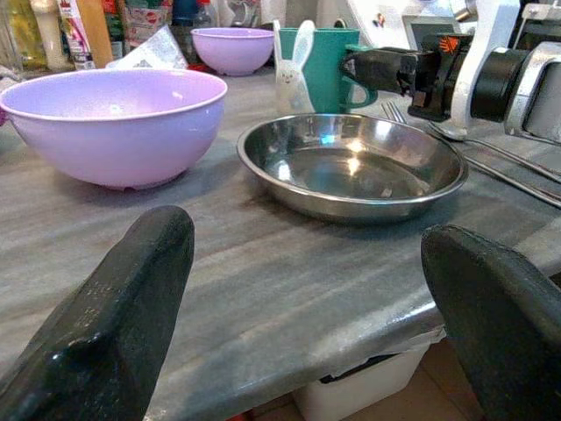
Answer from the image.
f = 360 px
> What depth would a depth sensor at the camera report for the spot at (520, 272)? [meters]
0.070 metres.
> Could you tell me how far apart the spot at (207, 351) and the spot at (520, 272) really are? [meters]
0.124 metres.
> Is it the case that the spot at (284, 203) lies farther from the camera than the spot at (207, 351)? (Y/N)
Y.
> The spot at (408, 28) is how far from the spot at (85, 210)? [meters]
0.573 metres.
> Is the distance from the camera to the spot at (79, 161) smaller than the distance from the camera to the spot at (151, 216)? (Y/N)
N.
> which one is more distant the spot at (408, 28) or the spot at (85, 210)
The spot at (408, 28).
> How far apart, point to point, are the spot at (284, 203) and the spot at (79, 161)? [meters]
0.127 metres.
